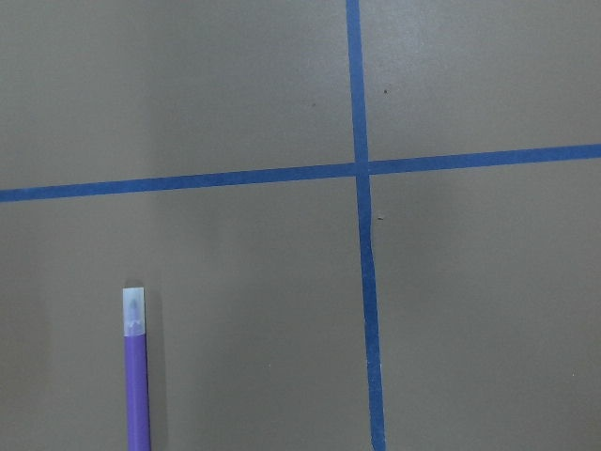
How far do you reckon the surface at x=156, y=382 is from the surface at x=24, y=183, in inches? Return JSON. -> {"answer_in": 7.6}
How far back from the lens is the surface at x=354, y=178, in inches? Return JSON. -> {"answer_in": 12.8}
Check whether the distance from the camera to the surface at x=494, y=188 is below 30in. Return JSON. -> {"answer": true}
